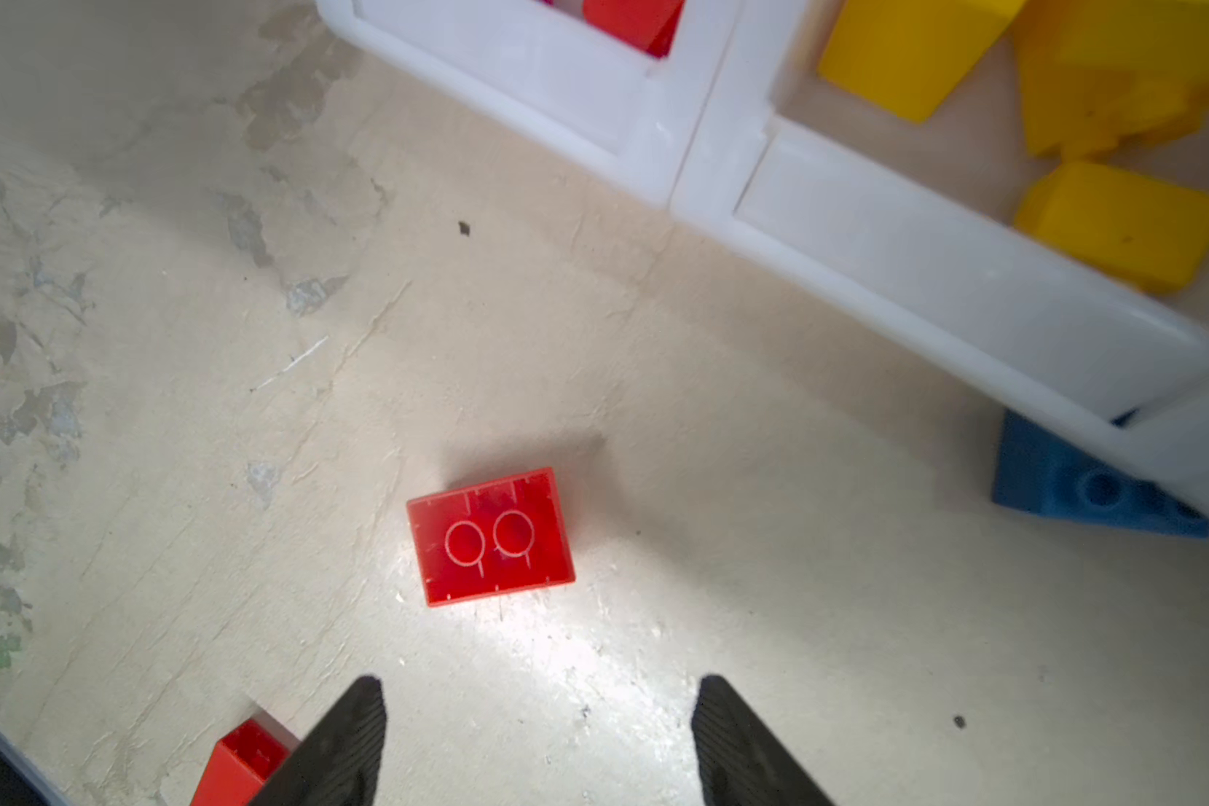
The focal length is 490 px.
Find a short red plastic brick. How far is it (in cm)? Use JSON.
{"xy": [490, 536], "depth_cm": 15.1}
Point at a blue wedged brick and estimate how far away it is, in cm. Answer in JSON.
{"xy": [1089, 485], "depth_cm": 11.4}
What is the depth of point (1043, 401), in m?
0.106
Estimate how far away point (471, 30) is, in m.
0.127
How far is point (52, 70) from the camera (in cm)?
21.9
